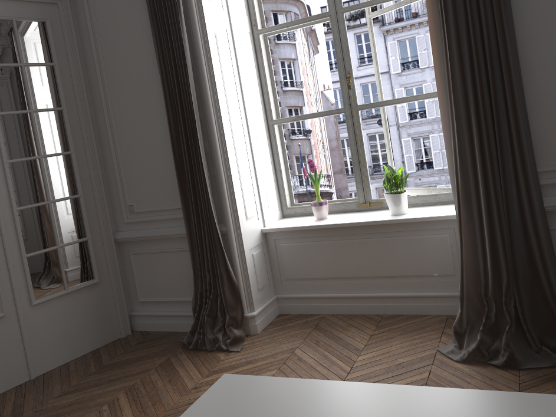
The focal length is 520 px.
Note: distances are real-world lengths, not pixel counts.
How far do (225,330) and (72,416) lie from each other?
3.57 feet

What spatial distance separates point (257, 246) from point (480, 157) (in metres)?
1.77

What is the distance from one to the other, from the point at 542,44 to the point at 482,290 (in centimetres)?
138

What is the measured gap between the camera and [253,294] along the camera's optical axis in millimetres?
3842

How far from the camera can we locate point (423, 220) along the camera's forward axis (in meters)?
3.49

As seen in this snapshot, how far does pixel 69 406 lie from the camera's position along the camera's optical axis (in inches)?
127

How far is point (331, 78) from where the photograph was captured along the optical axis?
22.2ft

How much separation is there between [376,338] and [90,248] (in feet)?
7.27

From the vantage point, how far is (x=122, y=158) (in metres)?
4.09

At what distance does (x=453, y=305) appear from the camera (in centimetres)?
356

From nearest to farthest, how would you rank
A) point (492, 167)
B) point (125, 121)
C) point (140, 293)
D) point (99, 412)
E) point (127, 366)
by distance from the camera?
point (492, 167), point (99, 412), point (127, 366), point (125, 121), point (140, 293)

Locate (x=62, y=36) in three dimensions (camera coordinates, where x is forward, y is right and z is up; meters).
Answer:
(3.87, -1.64, 1.30)

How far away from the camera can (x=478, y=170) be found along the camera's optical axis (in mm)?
2851

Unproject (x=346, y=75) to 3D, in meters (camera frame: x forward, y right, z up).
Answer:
(3.87, 0.52, 1.00)

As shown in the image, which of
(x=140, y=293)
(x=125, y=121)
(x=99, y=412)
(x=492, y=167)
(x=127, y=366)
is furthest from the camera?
(x=140, y=293)

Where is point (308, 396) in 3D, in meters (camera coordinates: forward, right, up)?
(1.35, 0.08, -0.47)

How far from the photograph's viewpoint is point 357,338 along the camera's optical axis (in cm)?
347

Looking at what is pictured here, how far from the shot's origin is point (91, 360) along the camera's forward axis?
3869mm

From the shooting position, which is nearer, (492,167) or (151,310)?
(492,167)

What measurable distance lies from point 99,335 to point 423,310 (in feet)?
7.94

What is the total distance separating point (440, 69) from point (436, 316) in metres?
1.69

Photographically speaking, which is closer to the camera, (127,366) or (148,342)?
(127,366)
